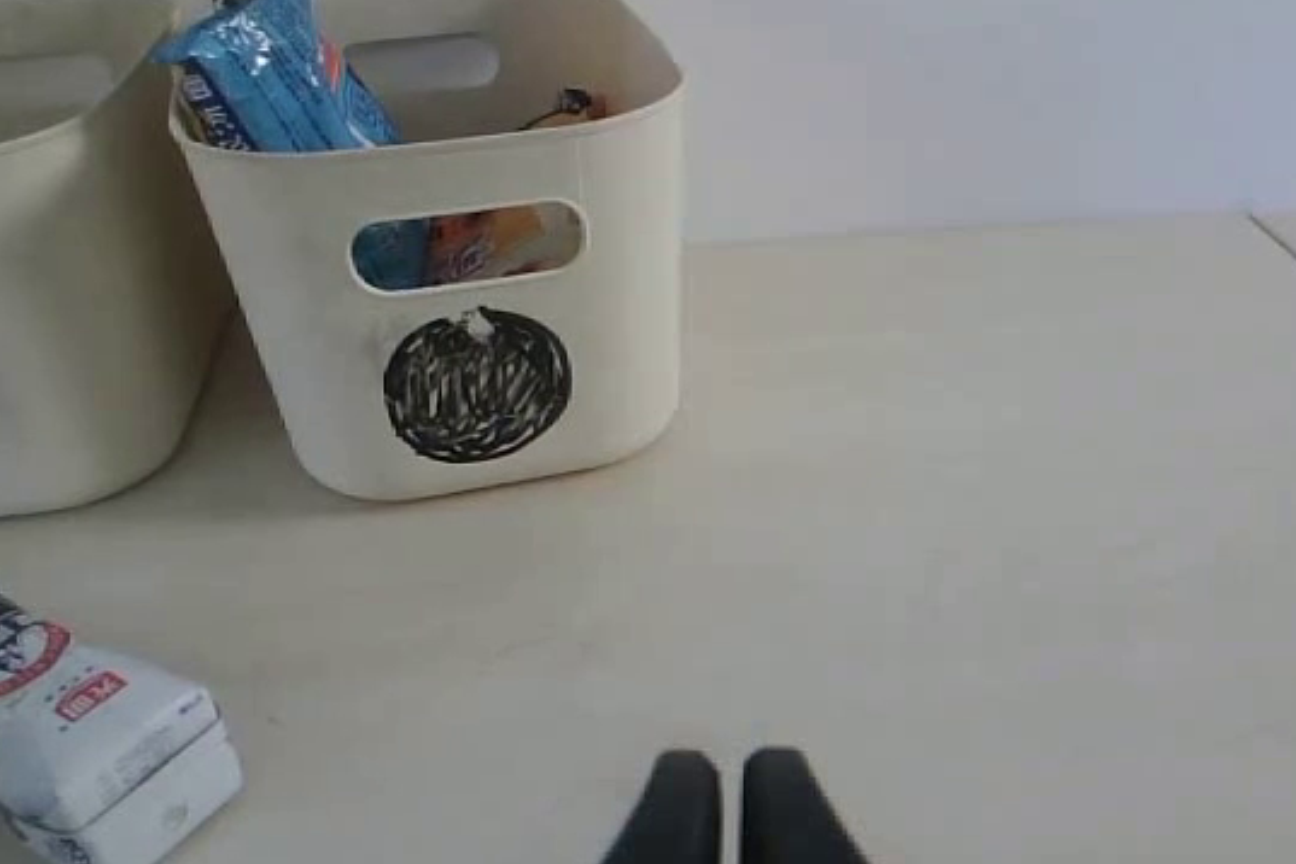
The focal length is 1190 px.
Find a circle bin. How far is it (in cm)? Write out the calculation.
Location: (360, 358)
Opposite edges: (220, 242), (681, 242)
Size in pixels = 681 - 220 = 461 px
Actual size ≈ 15.9 cm
Depth = focal length · actual size / size in pixels = 1190 · 15.9 / 461 = 41.0 cm
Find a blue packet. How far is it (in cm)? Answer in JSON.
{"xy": [264, 83], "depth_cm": 41.8}
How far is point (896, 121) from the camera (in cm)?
63.4
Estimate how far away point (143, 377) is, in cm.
46.6
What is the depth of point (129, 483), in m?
0.477
